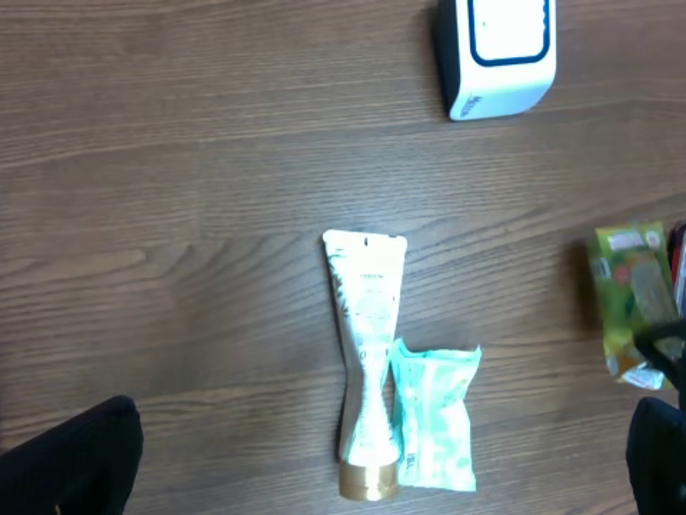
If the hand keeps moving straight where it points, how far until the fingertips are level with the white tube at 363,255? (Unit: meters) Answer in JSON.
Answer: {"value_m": 0.281}
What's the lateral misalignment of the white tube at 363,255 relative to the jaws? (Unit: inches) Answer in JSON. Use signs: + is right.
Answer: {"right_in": -0.4}
